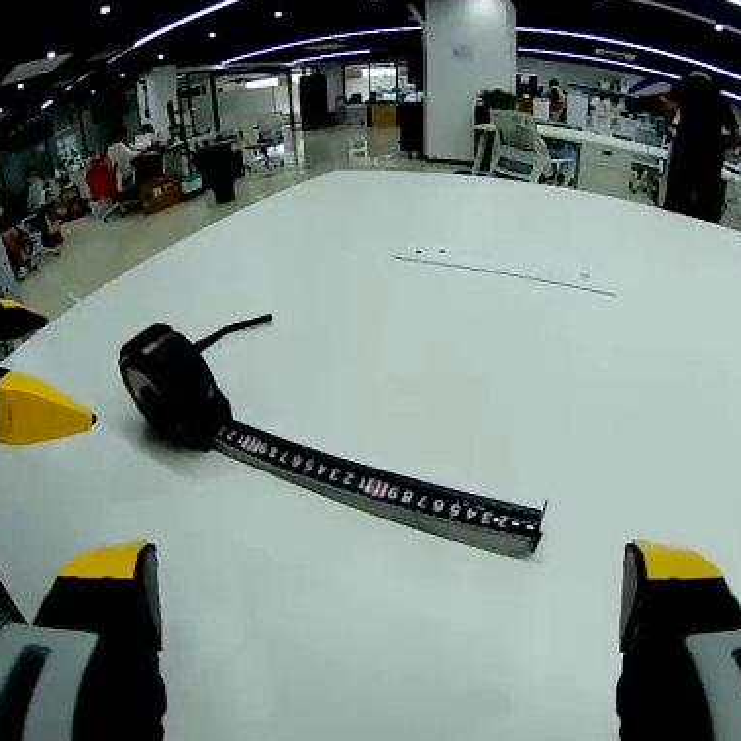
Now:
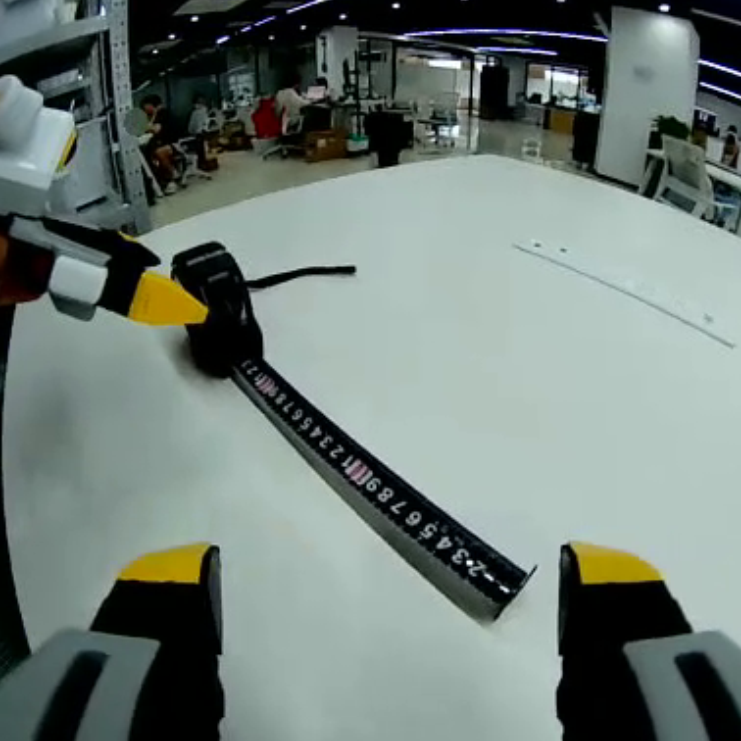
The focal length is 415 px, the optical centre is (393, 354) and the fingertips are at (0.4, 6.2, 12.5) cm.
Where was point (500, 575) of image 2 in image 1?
[523, 518]
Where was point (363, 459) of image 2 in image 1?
[375, 476]
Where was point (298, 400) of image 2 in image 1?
[292, 448]
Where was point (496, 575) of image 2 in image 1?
[520, 519]
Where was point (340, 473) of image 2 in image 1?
[361, 494]
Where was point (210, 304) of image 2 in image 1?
[175, 389]
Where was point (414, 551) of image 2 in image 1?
[451, 528]
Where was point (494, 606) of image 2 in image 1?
[530, 542]
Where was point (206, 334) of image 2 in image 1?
[181, 415]
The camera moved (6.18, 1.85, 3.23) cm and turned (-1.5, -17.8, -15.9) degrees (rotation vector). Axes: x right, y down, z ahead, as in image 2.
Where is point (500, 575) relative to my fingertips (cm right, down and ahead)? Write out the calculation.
Match in image 1: (523, 518)
Lens distortion: significant, but it mostly cancels in the depth
Without the rotation = (523, 518) rotated by (1.5, 17.8, 15.9) degrees = (621, 580)
Disparity in x = 621 - 500 = 121 px
Pixels from centre = 621 - 393 = 228 px
Depth = (focal length × move right - pixels from centre × move ahead) / disparity = (415 × 6.18 - 228 × 3.23) / 121 = (2564.7 - 736.44) / 121 = 1828.26 / 121 = 15.1 cm
Right of the camera ≈ 4.4 cm
Down from the camera ≈ 9.2 cm
Offset = (right, down, depth) - fingertips = (4.4, 9.2, 15.1) - (0.4, 6.2, 12.5) = (4.0, 3.0, 2.6) cm
Would the fingertips close on that exact spot? no
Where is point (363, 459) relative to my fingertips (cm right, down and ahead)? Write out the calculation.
Match in image 1: (375, 476)
Lens distortion: small
Without the rotation = (375, 476) rotated by (1.5, 17.8, 15.9) degrees = (472, 475)
Disparity in x = 472 - 363 = 109 px
Pixels from centre = 472 - 393 = 79 px
Depth = (focal length × move right - pixels from centre × move ahead) / disparity = (415 × 6.18 - 79 × 3.23) / 109 = (2564.7 - 255.17) / 109 = 2309.53 / 109 = 21.2 cm
Right of the camera ≈ -1.6 cm
Down from the camera ≈ 5.5 cm
Offset = (right, down, depth) - fingertips = (-1.6, 5.5, 21.2) - (0.4, 6.2, 12.5) = (-2.0, -0.7, 8.7) cm
Would the fingertips close on that exact spot? no
